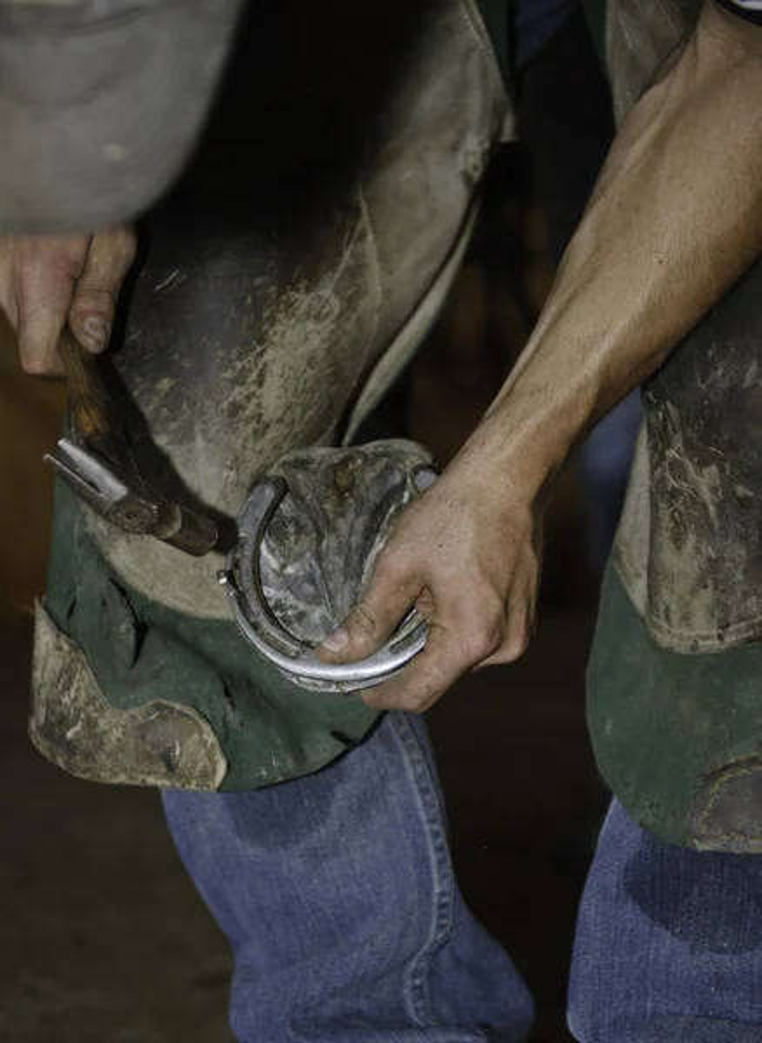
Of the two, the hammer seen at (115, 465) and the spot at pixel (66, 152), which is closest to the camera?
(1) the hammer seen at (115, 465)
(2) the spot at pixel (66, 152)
(2) the spot at pixel (66, 152)

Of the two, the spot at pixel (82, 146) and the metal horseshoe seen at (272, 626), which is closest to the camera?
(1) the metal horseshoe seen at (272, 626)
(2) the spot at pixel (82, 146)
(2) the spot at pixel (82, 146)

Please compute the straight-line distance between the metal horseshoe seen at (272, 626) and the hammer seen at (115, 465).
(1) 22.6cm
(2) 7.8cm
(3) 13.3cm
(3) 13.3cm

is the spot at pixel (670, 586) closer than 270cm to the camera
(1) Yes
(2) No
(1) Yes

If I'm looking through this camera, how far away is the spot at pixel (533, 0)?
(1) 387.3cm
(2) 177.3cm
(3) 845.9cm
(2) 177.3cm

